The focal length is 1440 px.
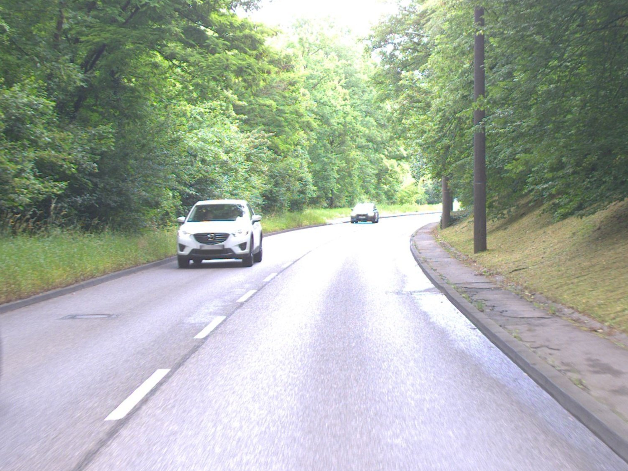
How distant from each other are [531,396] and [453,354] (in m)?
3.19

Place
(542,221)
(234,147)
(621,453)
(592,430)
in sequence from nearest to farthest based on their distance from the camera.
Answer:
(621,453)
(592,430)
(542,221)
(234,147)

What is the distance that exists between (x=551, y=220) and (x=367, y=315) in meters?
19.1

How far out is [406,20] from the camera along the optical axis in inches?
3106

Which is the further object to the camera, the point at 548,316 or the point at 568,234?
the point at 568,234

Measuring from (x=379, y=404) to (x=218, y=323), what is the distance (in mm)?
7639

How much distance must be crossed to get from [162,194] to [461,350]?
85.7 ft

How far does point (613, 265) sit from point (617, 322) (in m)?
7.10

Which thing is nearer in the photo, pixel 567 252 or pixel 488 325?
pixel 488 325

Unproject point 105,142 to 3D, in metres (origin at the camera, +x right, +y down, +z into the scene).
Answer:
(-5.49, -2.45, 38.01)

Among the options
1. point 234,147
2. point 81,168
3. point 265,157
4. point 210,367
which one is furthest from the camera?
point 265,157

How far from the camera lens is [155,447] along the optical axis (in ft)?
30.0

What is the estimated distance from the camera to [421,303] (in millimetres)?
22250

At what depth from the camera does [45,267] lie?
23.8m

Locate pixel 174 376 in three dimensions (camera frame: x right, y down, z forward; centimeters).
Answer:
(-124, 125, 1285)

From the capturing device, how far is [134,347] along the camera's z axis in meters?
15.5

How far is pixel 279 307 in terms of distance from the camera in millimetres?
21181

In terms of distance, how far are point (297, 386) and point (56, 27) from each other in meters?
24.6

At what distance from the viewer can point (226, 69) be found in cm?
3689

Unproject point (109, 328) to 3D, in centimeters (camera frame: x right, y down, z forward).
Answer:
(-257, 116, 1813)

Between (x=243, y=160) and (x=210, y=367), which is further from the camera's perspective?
(x=243, y=160)

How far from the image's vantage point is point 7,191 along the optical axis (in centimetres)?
2798

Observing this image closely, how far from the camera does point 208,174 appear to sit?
2170 inches
